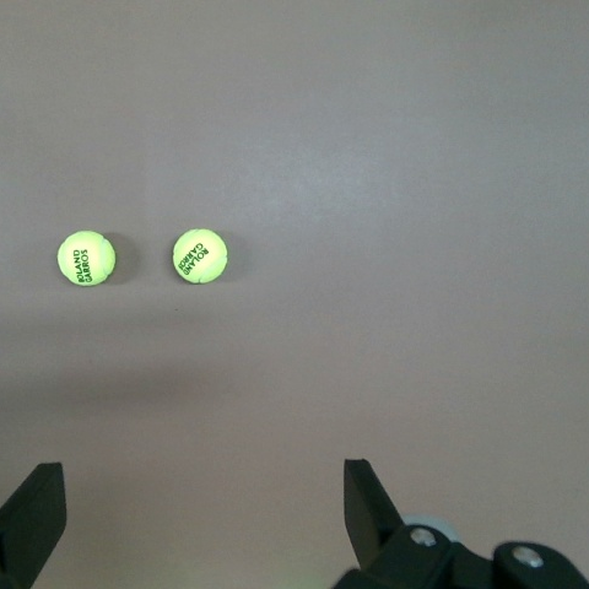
How wide must the gripper open to fit around the tennis ball located at <87, 257>? Roughly is fine.
Answer: 7 cm.
please estimate depth for the tennis ball located at <87, 257>
Roughly is fine.
Answer: 57 cm.
